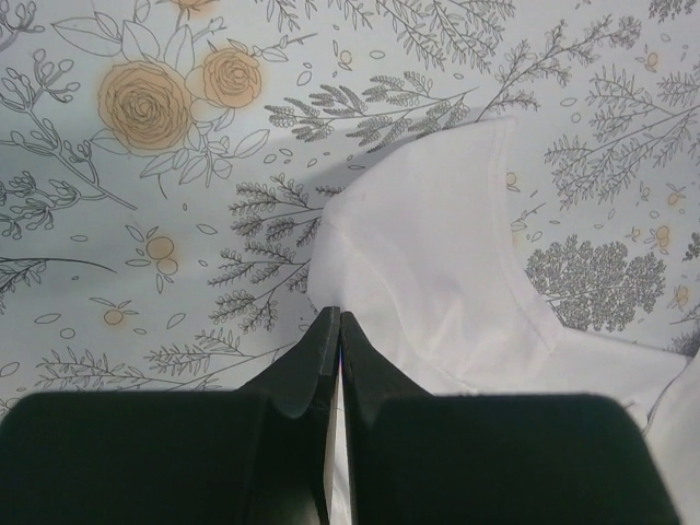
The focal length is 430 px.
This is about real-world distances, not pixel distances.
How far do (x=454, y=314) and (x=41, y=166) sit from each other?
8.80 inches

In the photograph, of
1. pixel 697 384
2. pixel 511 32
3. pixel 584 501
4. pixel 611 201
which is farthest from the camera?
pixel 697 384

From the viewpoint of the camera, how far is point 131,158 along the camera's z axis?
19.6 centimetres

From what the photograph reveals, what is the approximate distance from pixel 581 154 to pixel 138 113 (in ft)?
0.82

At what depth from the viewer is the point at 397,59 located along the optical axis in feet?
0.71

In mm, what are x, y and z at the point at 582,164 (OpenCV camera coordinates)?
(151, -64, 266)

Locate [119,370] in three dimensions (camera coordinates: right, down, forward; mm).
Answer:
(-115, 54, 221)

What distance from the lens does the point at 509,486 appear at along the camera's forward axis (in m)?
0.03

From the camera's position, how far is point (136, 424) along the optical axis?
33mm

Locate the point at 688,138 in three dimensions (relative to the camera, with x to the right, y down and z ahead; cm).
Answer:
(23.3, -8.6, 28.5)

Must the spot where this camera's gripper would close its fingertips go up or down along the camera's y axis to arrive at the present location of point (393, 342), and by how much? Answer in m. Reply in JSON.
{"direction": "down", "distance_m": 0.024}

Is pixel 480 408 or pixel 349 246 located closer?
pixel 480 408

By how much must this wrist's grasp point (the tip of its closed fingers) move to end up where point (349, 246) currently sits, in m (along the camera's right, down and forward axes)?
(0.005, -0.028, 0.065)

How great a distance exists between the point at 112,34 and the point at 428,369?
23.0 cm

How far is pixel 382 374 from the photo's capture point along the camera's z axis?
0.292ft

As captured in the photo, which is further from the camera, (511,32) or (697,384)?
(697,384)

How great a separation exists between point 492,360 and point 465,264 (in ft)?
0.23

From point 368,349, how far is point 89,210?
160 millimetres

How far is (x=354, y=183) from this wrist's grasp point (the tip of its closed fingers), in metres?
0.09

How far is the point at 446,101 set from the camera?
0.756 ft

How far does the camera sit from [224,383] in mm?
239

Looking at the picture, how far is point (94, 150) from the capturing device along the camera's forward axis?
0.19 m

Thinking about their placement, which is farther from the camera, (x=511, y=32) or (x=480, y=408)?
(x=511, y=32)

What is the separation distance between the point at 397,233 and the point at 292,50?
0.10 meters

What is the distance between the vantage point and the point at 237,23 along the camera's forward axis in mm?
193

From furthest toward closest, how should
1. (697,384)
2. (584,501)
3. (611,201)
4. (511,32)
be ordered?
(697,384)
(611,201)
(511,32)
(584,501)

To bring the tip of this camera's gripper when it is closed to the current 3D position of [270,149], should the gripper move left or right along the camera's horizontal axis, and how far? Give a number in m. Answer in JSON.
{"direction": "left", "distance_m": 0.034}
